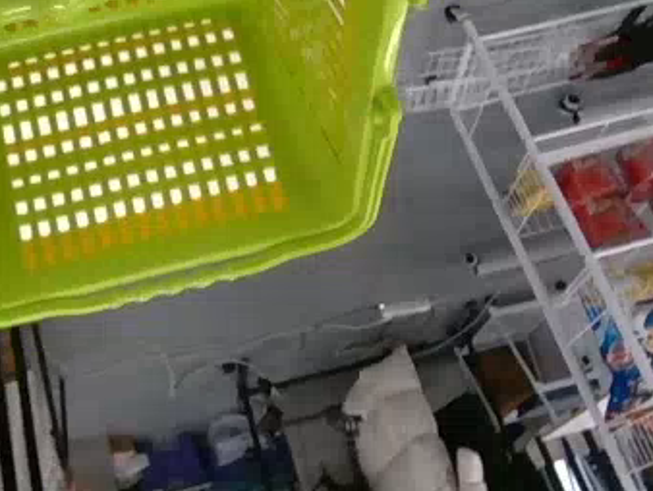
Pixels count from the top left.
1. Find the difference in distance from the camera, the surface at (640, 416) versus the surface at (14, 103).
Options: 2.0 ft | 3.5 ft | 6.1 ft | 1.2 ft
3.5 ft
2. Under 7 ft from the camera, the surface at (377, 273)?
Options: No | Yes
No
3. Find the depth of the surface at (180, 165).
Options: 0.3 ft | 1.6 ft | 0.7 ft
1.6 ft
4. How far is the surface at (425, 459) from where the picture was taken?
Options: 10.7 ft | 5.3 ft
10.7 ft
